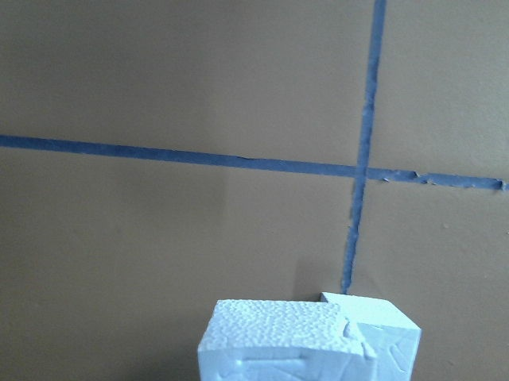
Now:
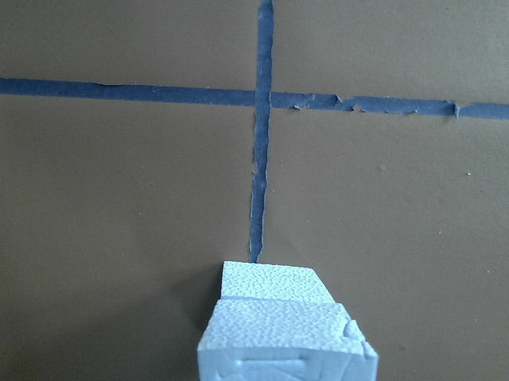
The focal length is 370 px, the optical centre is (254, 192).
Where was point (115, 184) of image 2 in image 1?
[247, 231]
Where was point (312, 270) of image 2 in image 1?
[387, 301]
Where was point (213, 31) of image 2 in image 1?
[328, 121]
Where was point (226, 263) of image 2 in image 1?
[323, 293]
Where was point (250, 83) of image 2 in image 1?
[353, 161]
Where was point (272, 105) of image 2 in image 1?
[367, 177]
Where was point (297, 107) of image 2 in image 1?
[385, 179]
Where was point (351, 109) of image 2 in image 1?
[426, 182]
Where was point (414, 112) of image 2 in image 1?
[472, 186]
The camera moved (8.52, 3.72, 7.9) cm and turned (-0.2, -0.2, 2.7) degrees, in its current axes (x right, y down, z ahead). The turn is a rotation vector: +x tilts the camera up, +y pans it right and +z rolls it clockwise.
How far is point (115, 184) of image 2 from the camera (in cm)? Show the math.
Match in image 1: (247, 231)
Lens distortion: small
Without the rotation = (247, 231) rotated by (0.2, 0.2, -2.7) degrees = (250, 230)
Shift in x = 250 − 115 = 135 px
Pixels from centre = 250 − 254 = -4 px
Depth = (focal length × move right − pixels from centre × move ahead) ÷ shift = (370 × 8.52 − (-4) × 7.9) ÷ 135 = (3152.4 − (-31.6)) ÷ 135 = 3184 ÷ 135 = 23.6 cm
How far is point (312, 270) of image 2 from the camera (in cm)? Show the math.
Match in image 1: (387, 301)
Lens distortion: small
Without the rotation = (387, 301) rotated by (0.2, 0.2, -2.7) degrees = (393, 293)
Shift in x = 393 − 312 = 81 px
Pixels from centre = 393 − 254 = 139 px
Depth = (focal length × move right − pixels from centre × move ahead) ÷ shift = (370 × 8.52 − 139 × 7.9) ÷ 81 = (3152.4 − 1098.1) ÷ 81 = 2054.3 ÷ 81 = 25.4 cm
